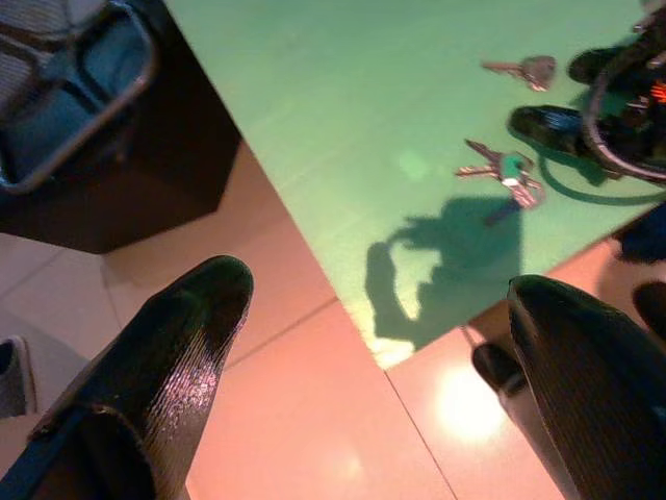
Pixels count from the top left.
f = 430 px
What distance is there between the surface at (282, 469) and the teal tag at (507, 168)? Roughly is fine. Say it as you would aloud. Seven hundred fifty-eight millimetres
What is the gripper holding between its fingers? Nothing, it's empty.
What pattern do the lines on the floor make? A grid of large tiles.
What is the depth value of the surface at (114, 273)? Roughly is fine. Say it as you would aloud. One thousand forty-one millimetres
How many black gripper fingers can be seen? Two.
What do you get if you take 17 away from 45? Taking 17 away from 45 leaves 28.
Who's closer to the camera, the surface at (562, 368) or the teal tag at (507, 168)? The surface at (562, 368)
